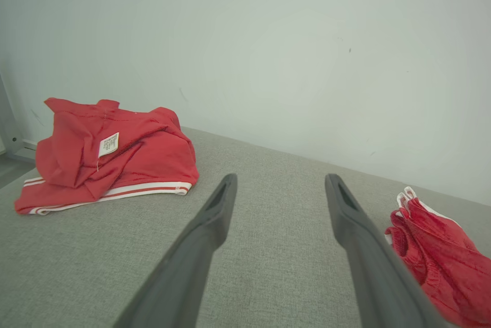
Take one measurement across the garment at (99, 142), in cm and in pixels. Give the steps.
Physical span ≈ 12.4 cm
Edge pixels: (94, 104), (108, 200)
Span in the image = √((108 - 94)² + (200 - 104)²) = 97 px
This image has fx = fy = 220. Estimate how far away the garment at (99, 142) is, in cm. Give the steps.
Distance from the camera = focal length · physical span / span in the image = 220 · 12.4 / 97 = 28.1 cm
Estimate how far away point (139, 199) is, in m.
0.27
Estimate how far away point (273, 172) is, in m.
0.39
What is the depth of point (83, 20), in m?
0.51
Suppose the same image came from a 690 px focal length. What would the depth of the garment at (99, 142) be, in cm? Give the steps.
Distance from the camera = focal length · physical span / span in the image = 690 · 12.4 / 97 = 88.2 cm
